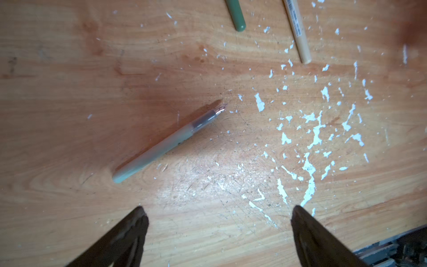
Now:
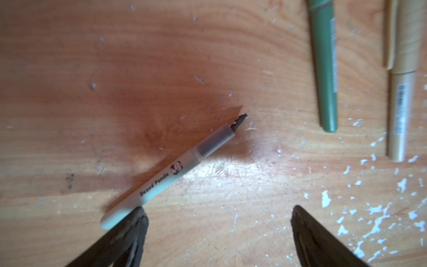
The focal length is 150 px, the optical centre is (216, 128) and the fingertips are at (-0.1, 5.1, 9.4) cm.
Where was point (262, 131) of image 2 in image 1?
[186, 30]
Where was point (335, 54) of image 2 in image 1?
out of view
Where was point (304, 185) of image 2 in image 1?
[236, 86]
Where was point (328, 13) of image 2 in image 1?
out of view
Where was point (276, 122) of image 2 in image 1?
[197, 23]
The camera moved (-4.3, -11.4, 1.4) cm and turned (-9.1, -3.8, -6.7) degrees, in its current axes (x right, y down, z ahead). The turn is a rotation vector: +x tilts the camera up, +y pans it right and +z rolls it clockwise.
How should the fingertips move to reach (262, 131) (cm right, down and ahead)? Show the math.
Match in image 1: (186, 30)
Lens distortion: small
Without the rotation = (186, 30) rotated by (9.1, 3.8, 6.7) degrees = (207, -10)
Disparity in y = -10 - 131 = -141 px
Pixels from centre = -10 - 128 = -138 px
Depth = (focal length · move down - pixels from centre · move ahead) / disparity = (150 · (-11.4) - (-138) · 1.4) / (-141) = (-1710 - (-193.2)) / (-141) = -1516.8 / (-141) = 10.8 cm
Right of the camera = (x - centre x) · depth / focal length = (262 - 216) · 10.8 / 150 = 3.3 cm
Down from the camera = (y - centre y) · depth / focal length = (131 - 128) · 10.8 / 150 = 0.2 cm
Offset = (right, down, depth) - fingertips = (3.3, 0.2, 10.8) - (-0.1, 5.1, 9.4) = (3.4, -4.9, 1.4) cm
Between the fingers? no
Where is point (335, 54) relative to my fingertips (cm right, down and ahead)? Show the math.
Match in image 1: out of view, so can't triangulate
Depth by eye ≈ 9.7 cm
Right of the camera ≈ 7.6 cm
Down from the camera ≈ -4.4 cm
Offset = (right, down, depth) - fingertips = (7.6, -4.4, 9.7) - (-0.1, 5.1, 9.4) = (7.7, -9.5, 0.3) cm
Between the fingers? no
